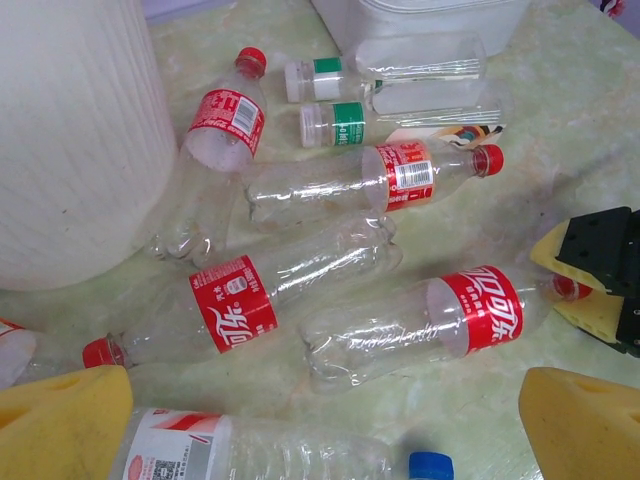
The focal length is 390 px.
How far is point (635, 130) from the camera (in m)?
0.461
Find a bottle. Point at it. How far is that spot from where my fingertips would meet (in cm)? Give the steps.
Where the fingertips would meet: pixel (324, 362), depth ~ 9.5 cm
Bottle: pixel (232, 302), depth ~ 26.9 cm
Ahead = object depth - fingertip depth = 26.9 - 9.5 = 17.4 cm
Right of the fingertips ~ -6.1 cm
Down from the fingertips ~ 1.3 cm
Straight-line distance = sqrt(ahead**2 + right**2 + down**2) = sqrt(17.4**2 + (-6.1)**2 + 1.3**2) = 18.5 cm
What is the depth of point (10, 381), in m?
0.283
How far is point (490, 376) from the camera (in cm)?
32.2
